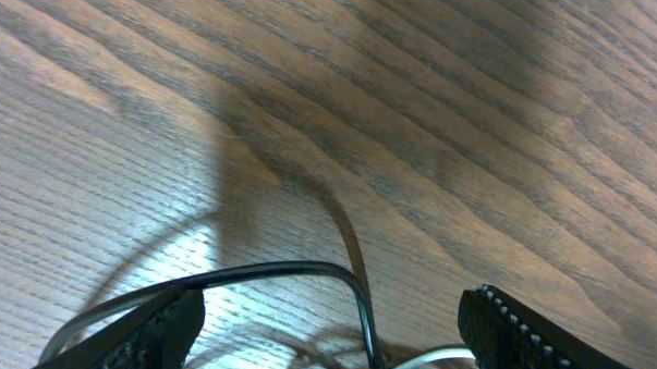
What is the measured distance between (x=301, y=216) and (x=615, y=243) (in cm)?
13.0

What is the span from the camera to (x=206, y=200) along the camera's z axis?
0.126m

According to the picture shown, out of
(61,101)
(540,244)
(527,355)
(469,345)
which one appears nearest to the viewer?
(527,355)

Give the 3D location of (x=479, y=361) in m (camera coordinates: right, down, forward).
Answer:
(0.038, 0.045, 0.088)

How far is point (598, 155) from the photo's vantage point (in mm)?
136

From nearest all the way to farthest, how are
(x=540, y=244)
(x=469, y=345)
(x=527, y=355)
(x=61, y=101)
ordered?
(x=527, y=355), (x=469, y=345), (x=61, y=101), (x=540, y=244)

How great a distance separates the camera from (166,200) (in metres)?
0.125

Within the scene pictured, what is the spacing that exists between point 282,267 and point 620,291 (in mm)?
143

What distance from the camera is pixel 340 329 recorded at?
0.139 meters

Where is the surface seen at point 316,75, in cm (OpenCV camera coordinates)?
(-0.4, -3.8, 12.2)

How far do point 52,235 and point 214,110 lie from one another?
0.072 m

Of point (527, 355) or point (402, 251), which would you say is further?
point (402, 251)

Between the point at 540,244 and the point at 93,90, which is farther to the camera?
the point at 540,244

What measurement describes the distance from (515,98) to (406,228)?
0.063 m

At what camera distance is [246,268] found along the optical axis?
131 mm

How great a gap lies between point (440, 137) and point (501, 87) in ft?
0.095

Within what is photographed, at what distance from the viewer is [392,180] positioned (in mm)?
131

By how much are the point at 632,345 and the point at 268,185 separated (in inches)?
6.79

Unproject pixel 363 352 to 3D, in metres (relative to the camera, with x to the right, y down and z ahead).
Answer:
(0.014, 0.067, 0.142)

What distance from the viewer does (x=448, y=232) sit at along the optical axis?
136mm

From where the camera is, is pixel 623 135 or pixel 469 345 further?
pixel 623 135

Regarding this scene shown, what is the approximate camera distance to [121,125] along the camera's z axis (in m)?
0.120

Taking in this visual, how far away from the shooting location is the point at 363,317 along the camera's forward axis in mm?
139
